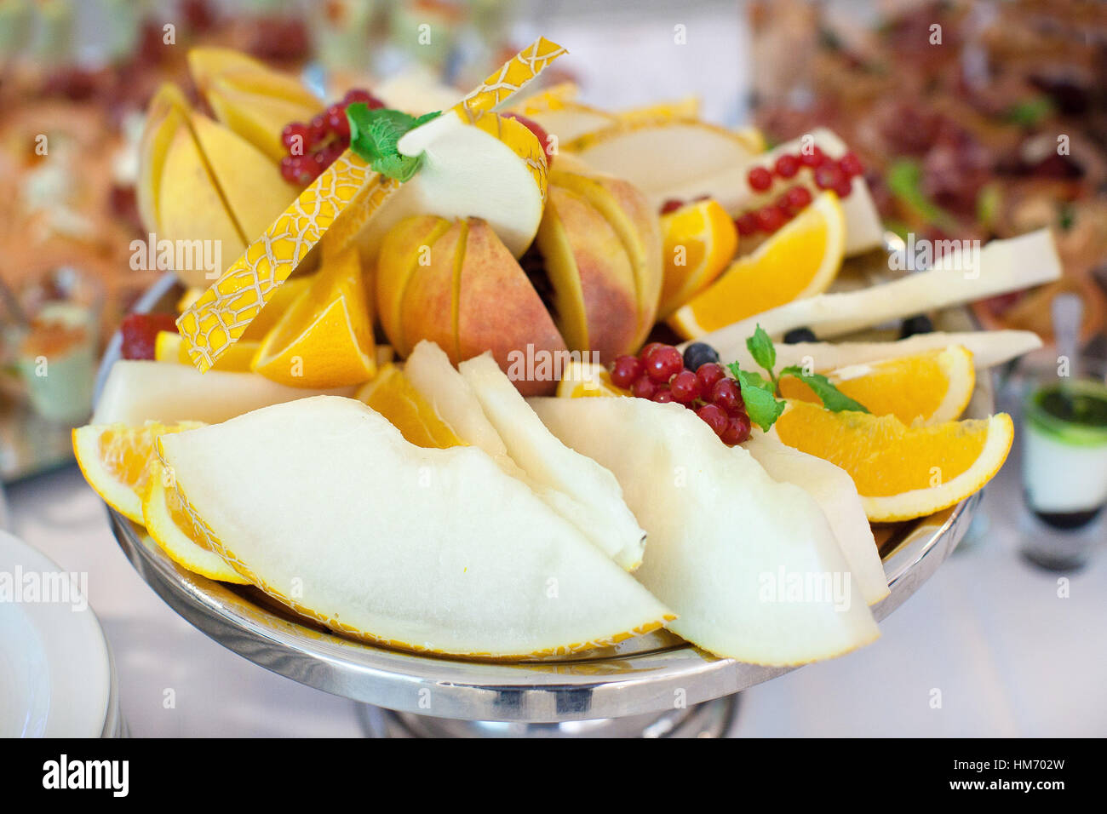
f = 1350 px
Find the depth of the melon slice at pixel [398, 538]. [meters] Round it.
0.42 meters
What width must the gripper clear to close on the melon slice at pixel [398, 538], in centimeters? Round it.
6 centimeters
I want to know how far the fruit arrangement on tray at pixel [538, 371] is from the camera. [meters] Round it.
0.50 meters
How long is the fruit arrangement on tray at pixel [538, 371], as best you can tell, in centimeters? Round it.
31 centimeters
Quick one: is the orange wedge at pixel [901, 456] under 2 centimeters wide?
no
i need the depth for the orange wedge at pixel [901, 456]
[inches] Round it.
19 inches
